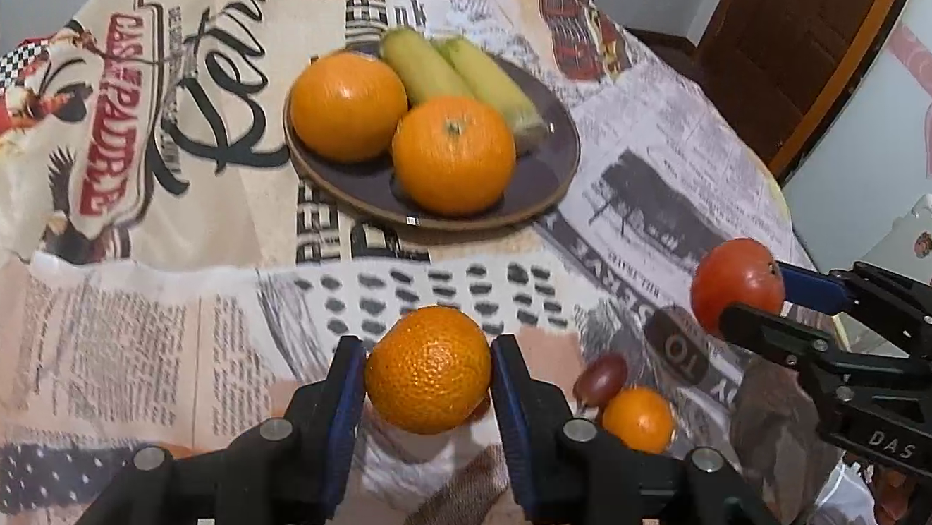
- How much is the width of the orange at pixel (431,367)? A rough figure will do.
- 35 mm
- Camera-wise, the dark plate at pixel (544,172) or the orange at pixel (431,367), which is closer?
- the orange
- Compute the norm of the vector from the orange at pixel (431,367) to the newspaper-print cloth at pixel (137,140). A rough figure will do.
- 265 mm
